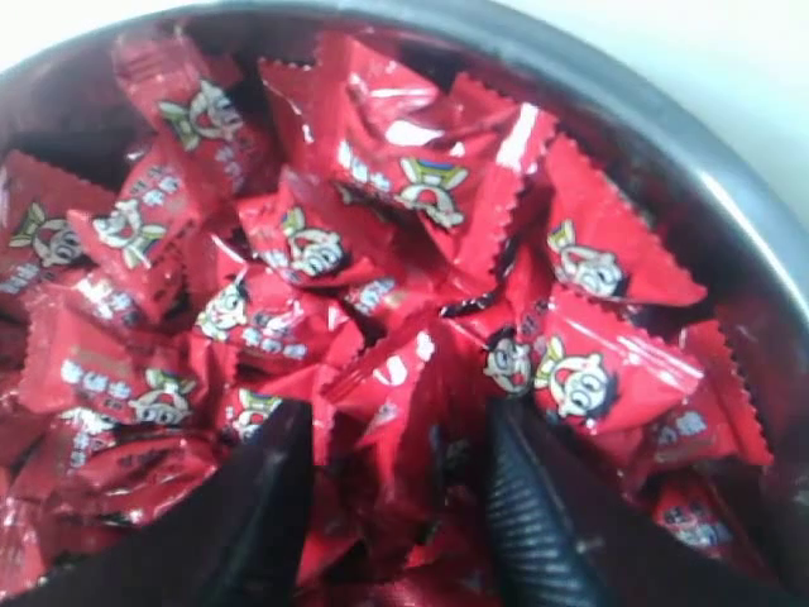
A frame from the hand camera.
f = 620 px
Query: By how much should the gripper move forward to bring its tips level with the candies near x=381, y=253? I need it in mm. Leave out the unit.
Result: 10
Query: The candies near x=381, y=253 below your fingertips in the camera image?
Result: Nope
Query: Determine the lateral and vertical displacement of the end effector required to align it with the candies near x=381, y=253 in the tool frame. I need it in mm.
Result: 3 left, 35 up
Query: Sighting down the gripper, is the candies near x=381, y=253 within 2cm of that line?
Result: Nope
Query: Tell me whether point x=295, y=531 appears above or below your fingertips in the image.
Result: Below
